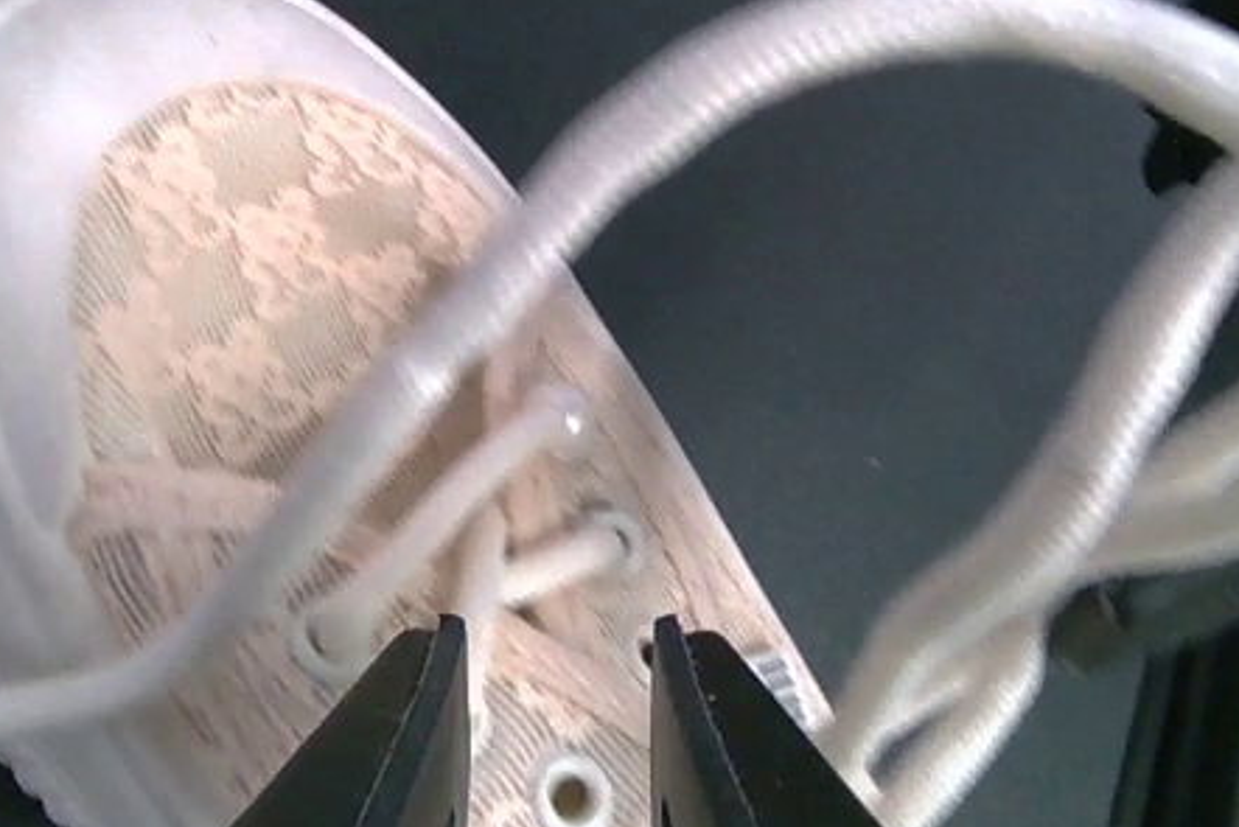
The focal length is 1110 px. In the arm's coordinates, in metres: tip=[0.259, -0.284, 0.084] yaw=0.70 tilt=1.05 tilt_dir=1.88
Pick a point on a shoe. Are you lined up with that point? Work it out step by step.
Shoe: at (192, 357)
Going straight down, the gripper lands at: (251, 758)
Offset right in the image ≈ -0.027 m
Offset up in the image ≈ 0.040 m
Image right, in the arm's axes = (cos(yaw), sin(yaw)) = (cos(0.70), sin(0.70)) = (0.765, 0.644)
Image up, in the arm's axes = (-sin(yaw), cos(yaw)) = (-0.644, 0.765)
Move = offset right × image right + offset up × image up = -0.027 × (0.765, 0.644) + 0.040 × (-0.644, 0.765) = (-0.046, 0.013) m
New position = tip + move = (0.259, -0.284) + (-0.046, 0.013) = (0.213, -0.271) m
Distance to move = √((-0.046)² + 0.013²) = 0.048 m
Lined up (within 0.02 m)? 0.048 ≥ 0.02, so no
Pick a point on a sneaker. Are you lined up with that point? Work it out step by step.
Sneaker: at (110, 208)
Going straight down, the gripper lands at: (251, 758)
Offset right in the image ≈ -0.041 m
Offset up in the image ≈ 0.049 m
Image right, in the arm's axes = (cos(yaw), sin(yaw)) = (cos(0.70), sin(0.70)) = (0.765, 0.644)
Image up, in the arm's axes = (-sin(yaw), cos(yaw)) = (-0.644, 0.765)
Move = offset right × image right + offset up × image up = -0.041 × (0.765, 0.644) + 0.049 × (-0.644, 0.765) = (-0.063, 0.011) m
New position = tip + move = (0.259, -0.284) + (-0.063, 0.011) = (0.196, -0.273) m
Distance to move = √((-0.063)² + 0.011²) = 0.064 m
Lined up (within 0.02 m)? 0.064 ≥ 0.02, so no
